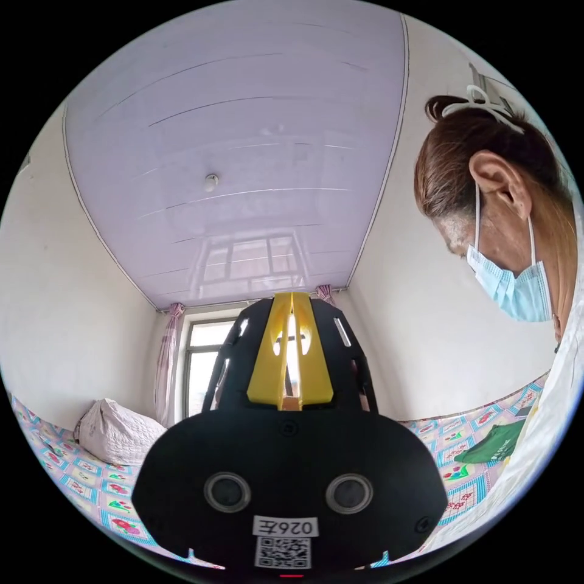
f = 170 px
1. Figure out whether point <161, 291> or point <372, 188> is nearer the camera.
Point <372, 188>, it seems.
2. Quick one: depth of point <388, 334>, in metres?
Around 2.62 m.
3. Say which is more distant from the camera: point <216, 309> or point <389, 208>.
I think point <216, 309>.
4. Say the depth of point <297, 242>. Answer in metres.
I'd estimate 2.55 m.
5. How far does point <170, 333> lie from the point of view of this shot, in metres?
Looks like 2.77 m.
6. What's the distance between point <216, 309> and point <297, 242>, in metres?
My estimate is 2.20 m.
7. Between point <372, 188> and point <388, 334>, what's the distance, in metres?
I'd say 2.31 m.
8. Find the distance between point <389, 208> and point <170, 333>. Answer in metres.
About 4.39 m.
